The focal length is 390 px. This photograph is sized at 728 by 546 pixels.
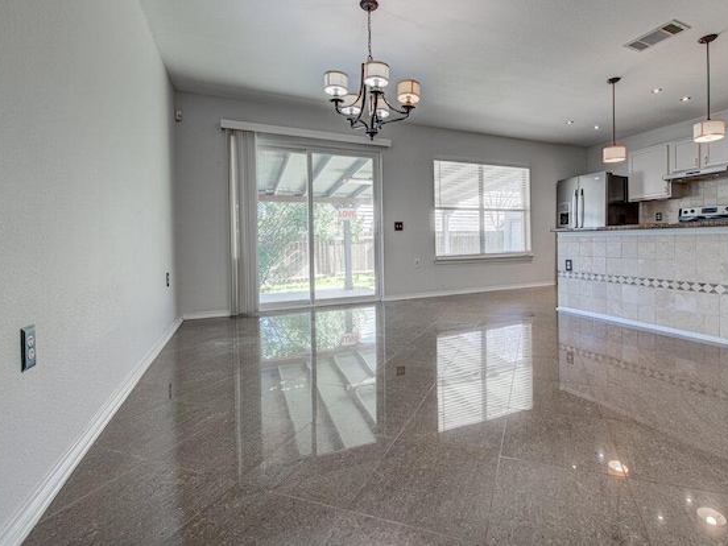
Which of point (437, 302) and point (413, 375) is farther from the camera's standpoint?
point (437, 302)

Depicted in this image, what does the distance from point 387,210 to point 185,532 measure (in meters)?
5.34

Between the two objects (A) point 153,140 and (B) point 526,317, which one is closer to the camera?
(A) point 153,140

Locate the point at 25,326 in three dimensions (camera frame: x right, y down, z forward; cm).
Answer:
(-117, 19, 140)

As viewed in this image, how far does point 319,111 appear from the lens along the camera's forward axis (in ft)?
18.4

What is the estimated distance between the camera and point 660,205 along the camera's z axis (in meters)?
6.50

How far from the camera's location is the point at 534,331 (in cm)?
381

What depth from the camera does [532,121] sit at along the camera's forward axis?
20.4ft

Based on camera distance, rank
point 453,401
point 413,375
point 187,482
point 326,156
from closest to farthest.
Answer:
point 187,482, point 453,401, point 413,375, point 326,156

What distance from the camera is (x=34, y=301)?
1469 millimetres

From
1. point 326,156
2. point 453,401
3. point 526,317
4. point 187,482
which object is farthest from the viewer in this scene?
point 326,156

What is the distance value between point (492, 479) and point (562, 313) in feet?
12.4

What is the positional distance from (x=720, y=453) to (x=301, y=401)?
204 cm

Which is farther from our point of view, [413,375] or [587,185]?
[587,185]

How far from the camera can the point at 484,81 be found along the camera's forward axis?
4.64 meters

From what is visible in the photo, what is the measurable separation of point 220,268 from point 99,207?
3091 millimetres

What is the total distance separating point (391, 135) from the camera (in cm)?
615

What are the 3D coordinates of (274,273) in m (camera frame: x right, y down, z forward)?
(-1.24, 0.01, 5.53)

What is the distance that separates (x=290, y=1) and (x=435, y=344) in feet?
10.2

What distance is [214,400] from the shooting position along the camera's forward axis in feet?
7.82

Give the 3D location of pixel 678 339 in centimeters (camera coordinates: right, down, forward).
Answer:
(287, 61, 336)

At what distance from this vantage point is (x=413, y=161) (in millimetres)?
6354

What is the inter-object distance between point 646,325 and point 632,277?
1.67 ft
